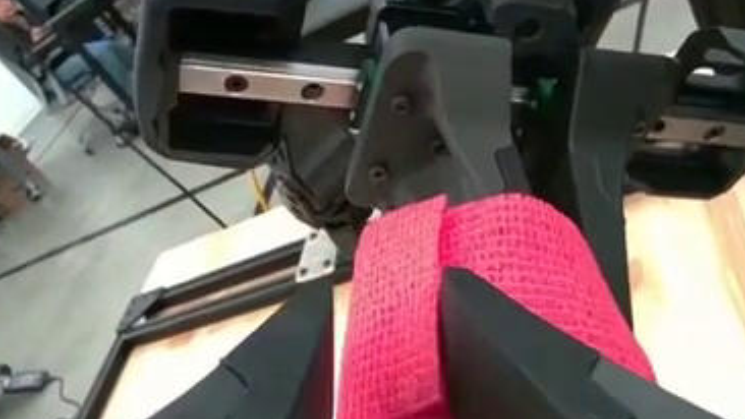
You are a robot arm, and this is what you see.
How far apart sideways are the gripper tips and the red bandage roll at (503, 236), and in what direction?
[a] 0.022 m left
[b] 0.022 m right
b
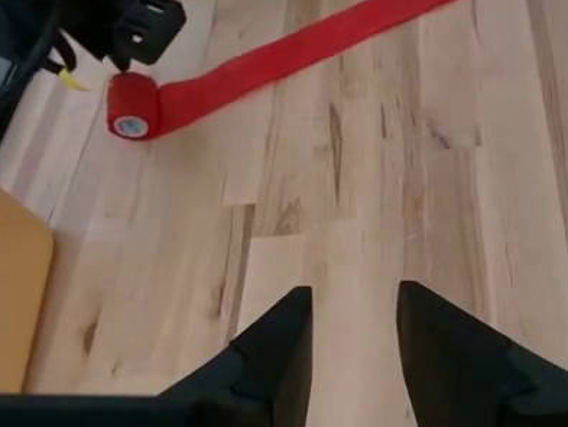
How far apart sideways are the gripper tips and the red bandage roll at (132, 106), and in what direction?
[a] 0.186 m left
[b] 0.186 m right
a
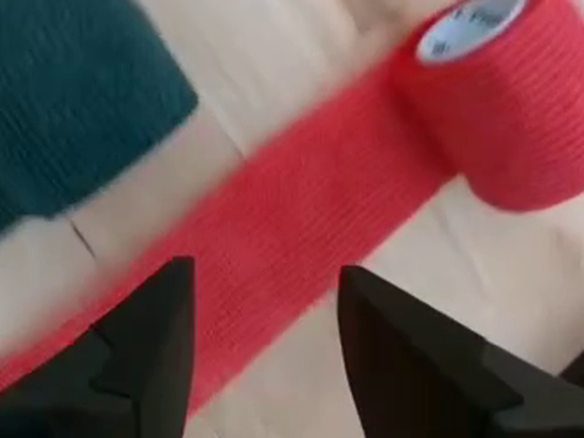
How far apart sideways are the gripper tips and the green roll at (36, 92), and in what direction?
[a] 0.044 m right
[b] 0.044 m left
b
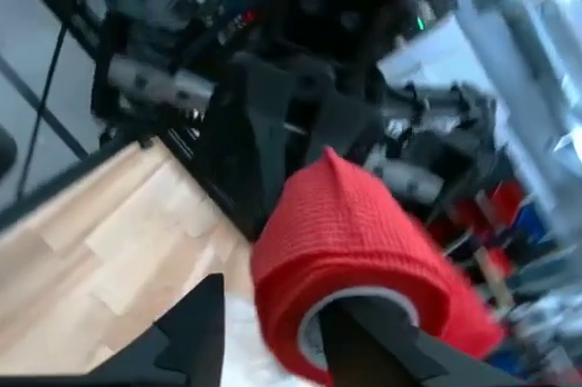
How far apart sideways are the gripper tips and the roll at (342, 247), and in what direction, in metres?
0.013 m right
